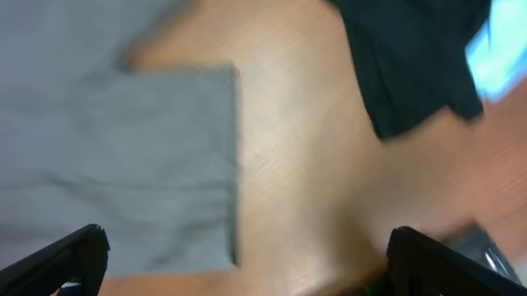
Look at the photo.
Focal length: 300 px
- Please give the horizontal and the vertical move that line up the jaws with the black T-shirt seen at 418,42. Report lengths in centimetres.
- 19.9cm to the right / 2.2cm up
- For this image, determine the depth of the black T-shirt seen at 418,42. Report lengths in centimetres.
- 35.1cm
